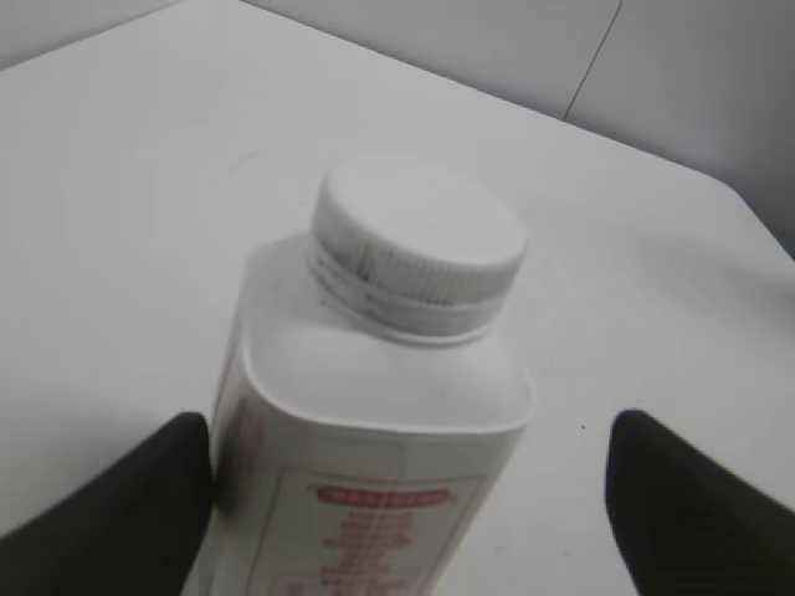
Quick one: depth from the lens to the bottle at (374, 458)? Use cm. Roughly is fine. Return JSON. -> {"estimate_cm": 9}
